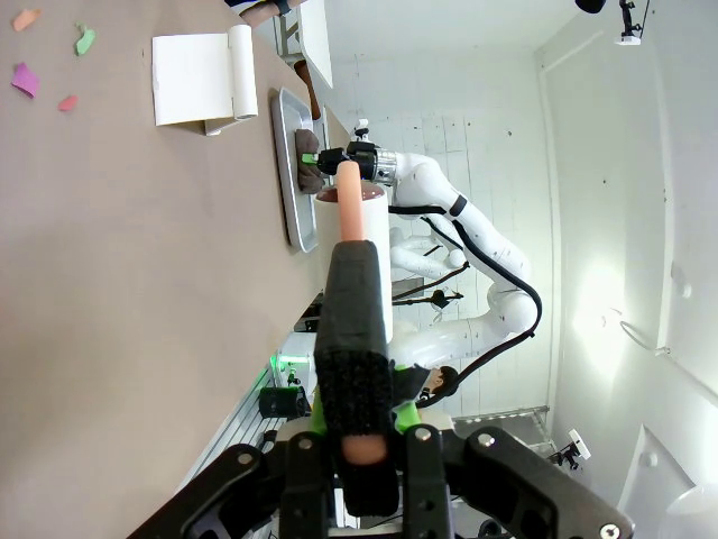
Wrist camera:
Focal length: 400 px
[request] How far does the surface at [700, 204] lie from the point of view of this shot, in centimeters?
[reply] 165.8
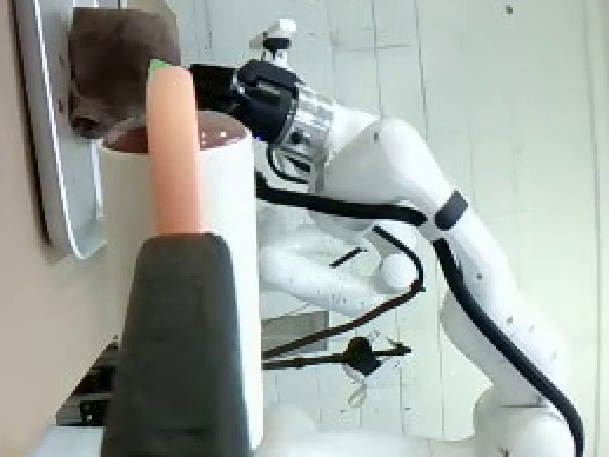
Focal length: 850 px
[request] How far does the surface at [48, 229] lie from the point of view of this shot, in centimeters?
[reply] 82.9
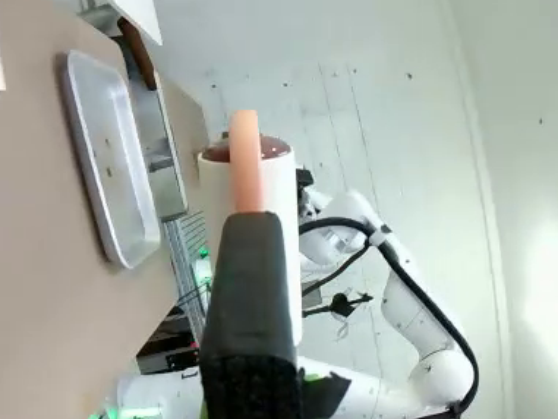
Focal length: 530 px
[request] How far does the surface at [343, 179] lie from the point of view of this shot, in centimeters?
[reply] 427.8
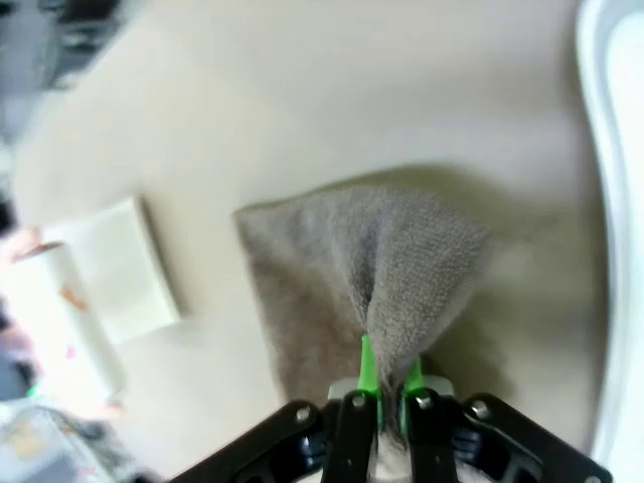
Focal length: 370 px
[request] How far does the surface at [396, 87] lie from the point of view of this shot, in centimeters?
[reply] 14.9
